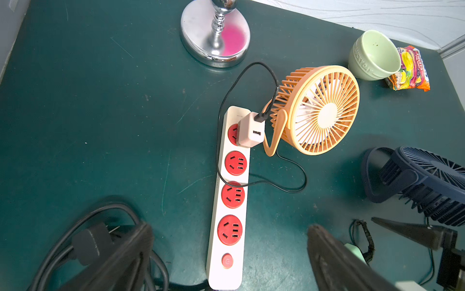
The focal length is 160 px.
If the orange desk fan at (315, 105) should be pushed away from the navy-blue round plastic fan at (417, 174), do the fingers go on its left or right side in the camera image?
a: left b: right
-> b
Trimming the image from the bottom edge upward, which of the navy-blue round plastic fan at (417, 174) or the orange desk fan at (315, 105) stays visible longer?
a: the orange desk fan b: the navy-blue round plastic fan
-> a
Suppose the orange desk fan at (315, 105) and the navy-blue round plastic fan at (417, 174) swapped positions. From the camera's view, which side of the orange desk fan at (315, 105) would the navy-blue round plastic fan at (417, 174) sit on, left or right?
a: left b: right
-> a
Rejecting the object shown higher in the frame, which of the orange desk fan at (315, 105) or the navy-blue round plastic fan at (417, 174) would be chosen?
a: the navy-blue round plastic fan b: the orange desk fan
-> a
